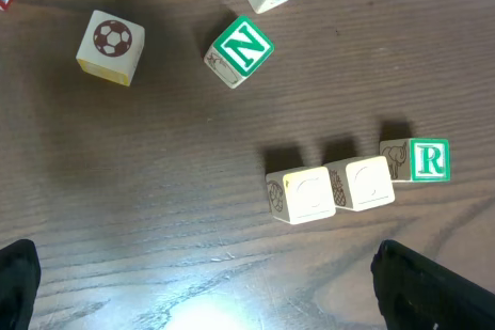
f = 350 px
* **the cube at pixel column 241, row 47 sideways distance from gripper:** right: 0.023 meters
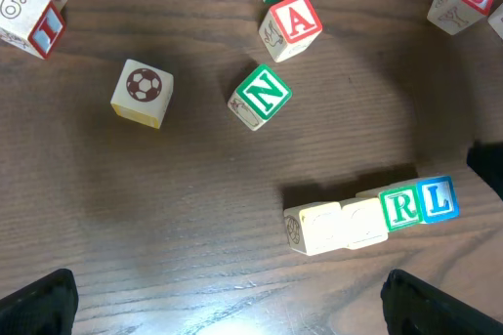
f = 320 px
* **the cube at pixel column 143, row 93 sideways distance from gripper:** left: 0.051 meters
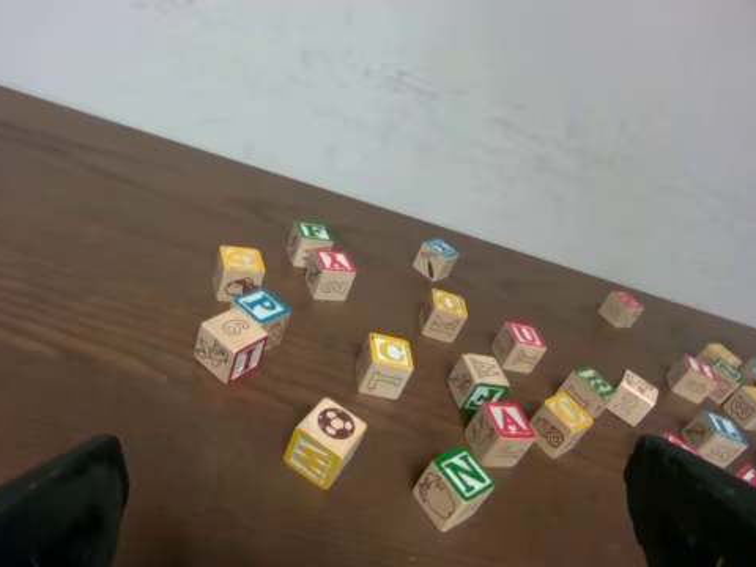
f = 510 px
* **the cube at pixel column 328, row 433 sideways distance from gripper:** left: 0.023 meters
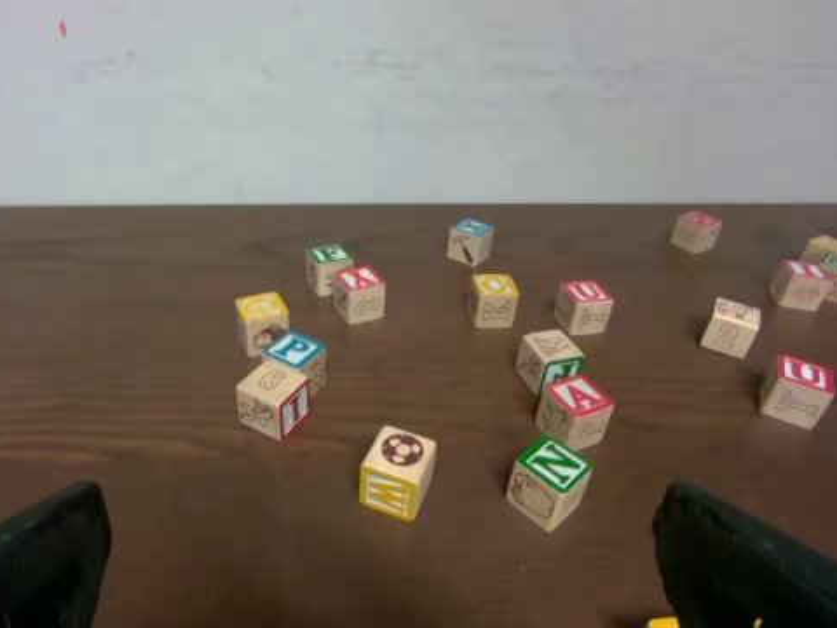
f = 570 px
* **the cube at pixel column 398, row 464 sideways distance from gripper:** right: 0.011 meters
